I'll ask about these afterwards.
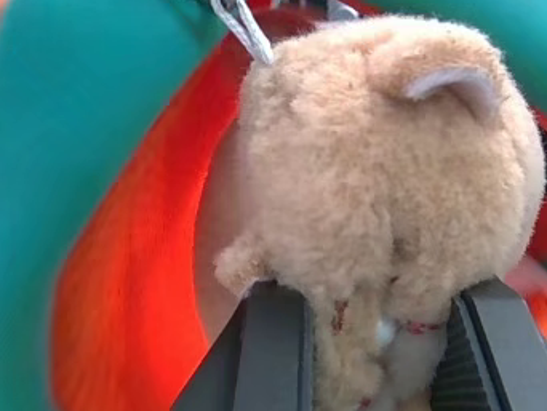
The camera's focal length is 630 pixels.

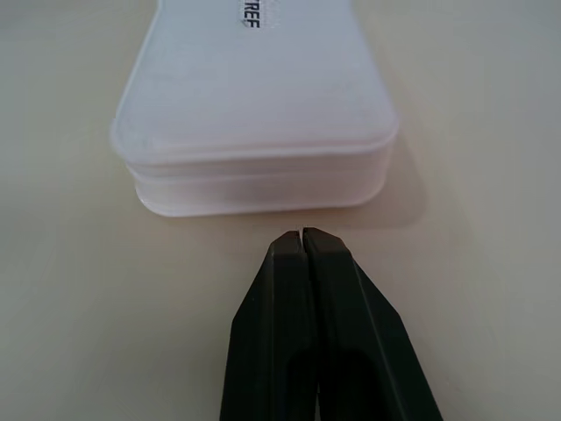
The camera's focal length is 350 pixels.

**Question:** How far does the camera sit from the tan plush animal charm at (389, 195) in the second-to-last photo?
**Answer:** about 78 mm

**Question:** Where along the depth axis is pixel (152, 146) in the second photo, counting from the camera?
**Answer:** about 88 mm

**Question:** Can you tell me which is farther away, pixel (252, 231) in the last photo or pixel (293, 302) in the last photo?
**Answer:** pixel (252, 231) in the last photo

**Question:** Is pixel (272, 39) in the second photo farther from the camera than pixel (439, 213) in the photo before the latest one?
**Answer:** yes

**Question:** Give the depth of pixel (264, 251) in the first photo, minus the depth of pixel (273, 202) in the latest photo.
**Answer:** -23 mm

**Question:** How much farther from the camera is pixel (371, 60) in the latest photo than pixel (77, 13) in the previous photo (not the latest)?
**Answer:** 26 mm

